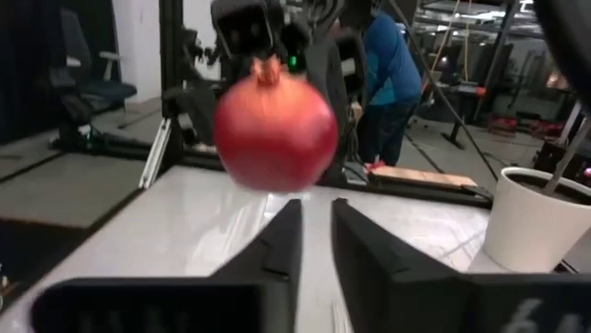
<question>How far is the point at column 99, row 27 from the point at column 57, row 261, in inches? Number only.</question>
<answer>124.9</answer>
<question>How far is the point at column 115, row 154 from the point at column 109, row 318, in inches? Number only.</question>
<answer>29.6</answer>
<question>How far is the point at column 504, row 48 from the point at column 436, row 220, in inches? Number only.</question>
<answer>190.8</answer>
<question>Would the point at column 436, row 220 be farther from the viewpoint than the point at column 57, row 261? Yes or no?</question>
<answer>Yes</answer>
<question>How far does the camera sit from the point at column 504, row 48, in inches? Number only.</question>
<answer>165.6</answer>
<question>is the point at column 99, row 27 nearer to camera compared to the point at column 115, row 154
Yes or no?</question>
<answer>No</answer>
